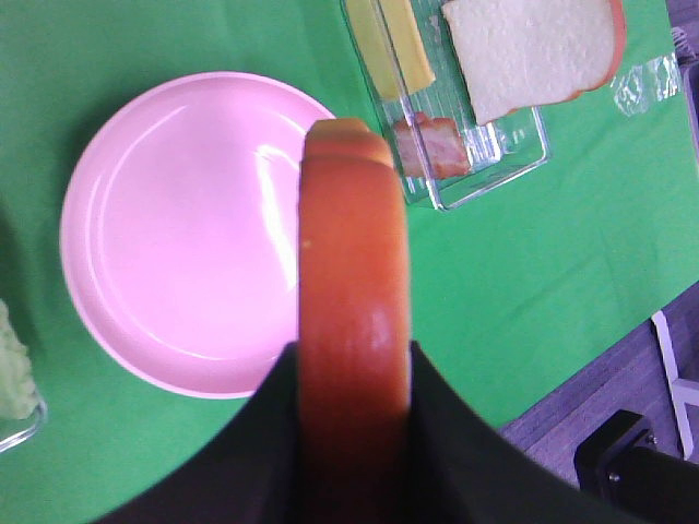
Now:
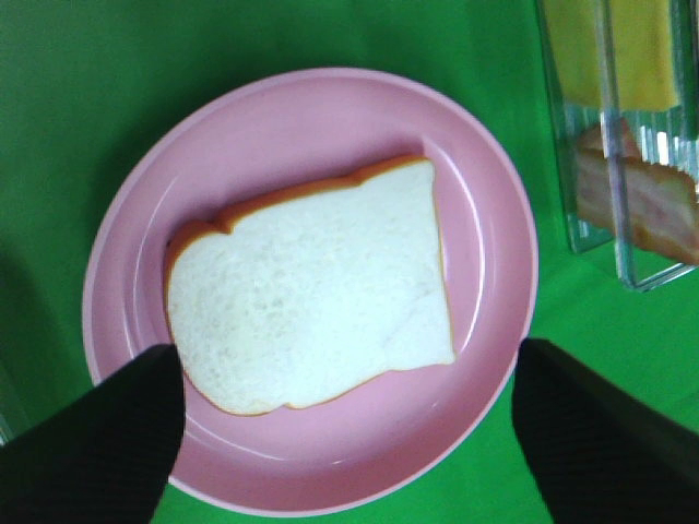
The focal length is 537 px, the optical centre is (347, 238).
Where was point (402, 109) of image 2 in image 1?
[274, 101]
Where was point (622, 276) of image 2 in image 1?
[437, 205]
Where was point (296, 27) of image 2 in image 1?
[197, 55]
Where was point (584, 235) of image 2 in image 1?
[413, 189]
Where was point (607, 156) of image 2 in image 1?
[410, 125]
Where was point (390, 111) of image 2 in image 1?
[266, 103]
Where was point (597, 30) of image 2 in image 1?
[386, 47]
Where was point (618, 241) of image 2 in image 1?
[428, 180]
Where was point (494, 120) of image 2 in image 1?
[338, 114]
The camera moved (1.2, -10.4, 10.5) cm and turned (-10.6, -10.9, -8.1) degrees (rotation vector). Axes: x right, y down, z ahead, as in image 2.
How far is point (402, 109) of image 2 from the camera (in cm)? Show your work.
In image 1: (274, 101)
Lens distortion: small
Corrected for the turn = (274, 101) rotated by (10.6, 10.9, 8.1) degrees = (404, -13)
Parallax in y = -13 − 109 = -122 px
Pixels from centre = -13 − 238 = -251 px
Depth = (focal length × move down − pixels from centre × move ahead) / parallax = (537 × (-10.4) − (-251) × 10.5) / (-122) = (-5584.8 − (-2635.5)) / (-122) = -2949.3 / (-122) = 24.2 cm
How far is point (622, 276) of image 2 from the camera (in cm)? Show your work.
In image 1: (437, 205)
Lens distortion: small
Corrected for the turn = (437, 205) rotated by (10.6, 10.9, 8.1) degrees = (563, 120)
Parallax in y = 120 − 276 = -156 px
Pixels from centre = 120 − 238 = -118 px
Depth = (focal length × move down − pixels from centre × move ahead) / parallax = (537 × (-10.4) − (-118) × 10.5) / (-156) = (-5584.8 − (-1239)) / (-156) = -4345.8 / (-156) = 27.9 cm
